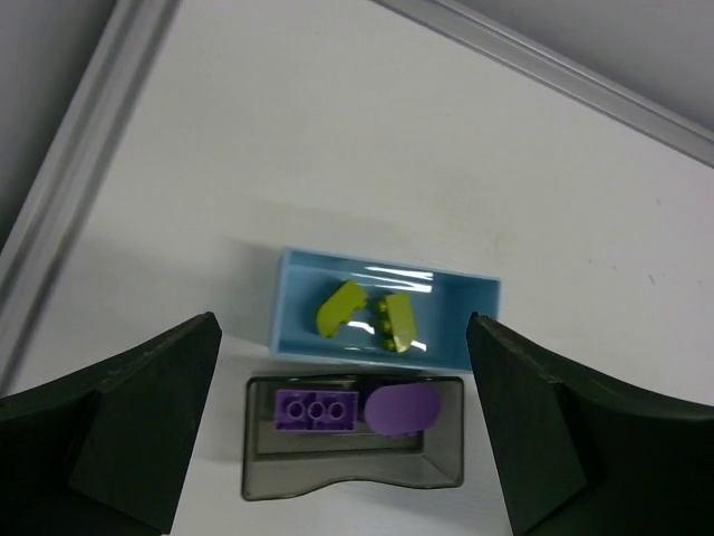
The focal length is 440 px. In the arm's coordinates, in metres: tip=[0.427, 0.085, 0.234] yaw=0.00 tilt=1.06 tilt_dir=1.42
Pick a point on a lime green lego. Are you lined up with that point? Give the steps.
Lime green lego: at (336, 312)
Going straight down, the gripper lands at: (286, 335)
Error right in the picture ~ 0.036 m
Error up in the picture ~ 0.017 m
Picture right, in the arm's axes = (cos(yaw), sin(yaw)) = (cos(0.00), sin(0.00)) = (1.000, 0.000)
Picture up, in the arm's axes = (-sin(yaw), cos(yaw)) = (0.000, 1.000)
Move = error right * picture right + error up * picture up = 0.036 * (1.000, 0.000) + 0.017 * (0.000, 1.000) = (0.036, 0.017) m
New position = tip + move = (0.427, 0.085) + (0.036, 0.017) = (0.463, 0.102) m
Distance to move = sqrt(0.036**2 + 0.017**2) = 0.040 m
Lined up (within 0.02 m)? 0.040 >= 0.02, so no
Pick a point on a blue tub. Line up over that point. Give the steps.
Blue tub: at (444, 298)
Going straight down, the gripper lands at: (286, 335)
Error right in the picture ~ 0.141 m
Error up in the picture ~ 0.032 m
Picture right, in the arm's axes = (cos(yaw), sin(yaw)) = (cos(0.00), sin(0.00)) = (1.000, 0.000)
Picture up, in the arm's axes = (-sin(yaw), cos(yaw)) = (0.000, 1.000)
Move = error right * picture right + error up * picture up = 0.141 * (1.000, 0.000) + 0.032 * (0.000, 1.000) = (0.141, 0.032) m
New position = tip + move = (0.427, 0.085) + (0.141, 0.032) = (0.568, 0.117) m
Distance to move = sqrt(0.141**2 + 0.032**2) = 0.145 m
Lined up to begin with (within 0.02 m)? 0.145 >= 0.02, so no
